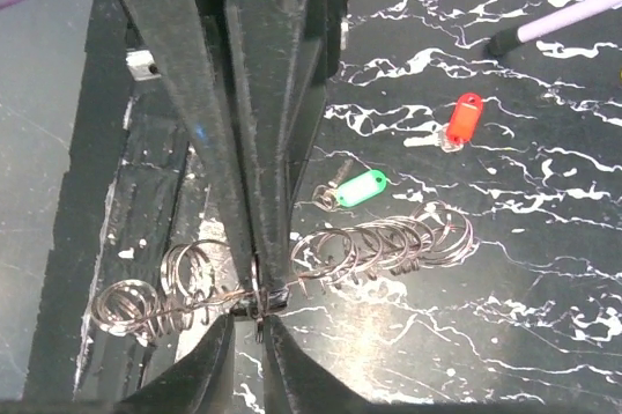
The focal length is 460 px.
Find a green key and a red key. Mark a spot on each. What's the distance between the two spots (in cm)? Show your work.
Green key: at (369, 185), depth ≈ 42.3 cm
Red key: at (468, 108), depth ≈ 41.3 cm
Difference in the image plane ≈ 11.4 cm
Depth difference = 42.3 − 41.3 = 1.0 cm
Distance = √(difference in the image plane² + depth difference²) = √(11.4² + 1.0²) = 11.4 cm
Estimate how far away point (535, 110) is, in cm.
41.1
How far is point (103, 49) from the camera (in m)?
0.459
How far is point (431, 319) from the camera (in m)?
0.419
